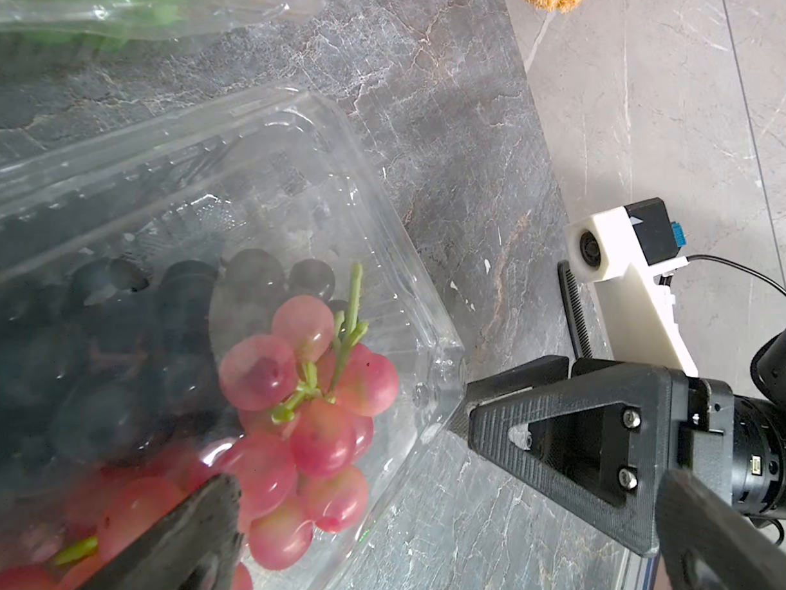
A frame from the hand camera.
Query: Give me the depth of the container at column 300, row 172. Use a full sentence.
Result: Seen from the camera, the container at column 300, row 172 lies at a depth of 21.1 cm.
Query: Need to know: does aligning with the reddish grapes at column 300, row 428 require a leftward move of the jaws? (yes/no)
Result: yes
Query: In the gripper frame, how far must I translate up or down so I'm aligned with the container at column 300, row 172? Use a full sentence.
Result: To line the gripper up with the container at column 300, row 172 in its own frame, it must move 2.9 cm up.
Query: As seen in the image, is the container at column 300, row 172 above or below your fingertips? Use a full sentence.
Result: The container at column 300, row 172 appears above the fingertips in the image.
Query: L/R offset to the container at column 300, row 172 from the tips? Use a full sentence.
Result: Centering the tool tip on the container at column 300, row 172 calls for a sideways translation of 7.2 cm left.
